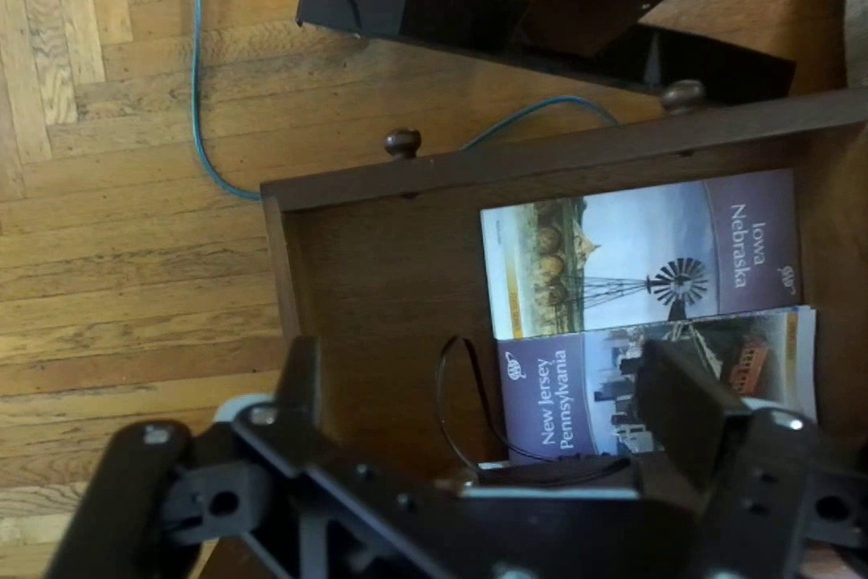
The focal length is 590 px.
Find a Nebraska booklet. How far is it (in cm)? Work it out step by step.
Position in the image: (676, 252)
Endpoints: (487, 275), (796, 236)
Size in the image = sqrt((796 - 487)^2 + (275 - 236)^2) = 311 px
Real size: about 21.4 cm
Depth = focal length * real size / size in the image = 590 * 21.4 / 311 = 40.6 cm
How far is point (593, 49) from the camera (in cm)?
65.5
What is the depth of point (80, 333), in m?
0.951
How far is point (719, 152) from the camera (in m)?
0.410
